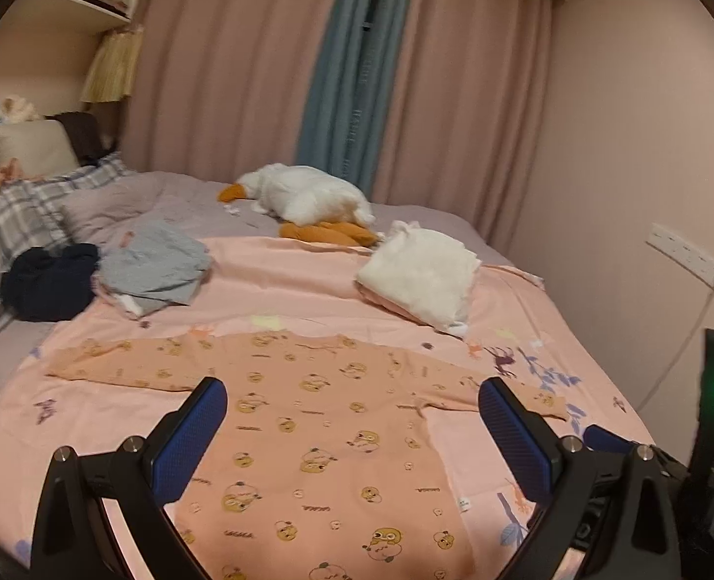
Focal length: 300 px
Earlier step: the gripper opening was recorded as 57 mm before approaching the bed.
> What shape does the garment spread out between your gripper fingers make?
It makes a T shape, with both sleeves stretched out to the sides.
> Estimate the distance from the camera to the rumpled grey garment located at column 158, row 272.
22.9 inches
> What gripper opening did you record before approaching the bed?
I recorded a gripper opening of 57 mm.
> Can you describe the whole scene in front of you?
I see a bed with pink patterned bedding, and a long-sleeved top with a cartoon print is spread out flat on it. Behind the top are a few bundled or folded fabric items, a plush toy and some pillows. Curtains hang behind the bed, and my two gripper fingers are visible in the foreground.
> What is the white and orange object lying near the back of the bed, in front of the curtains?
It is a plush toy that looks like a goose or duck.
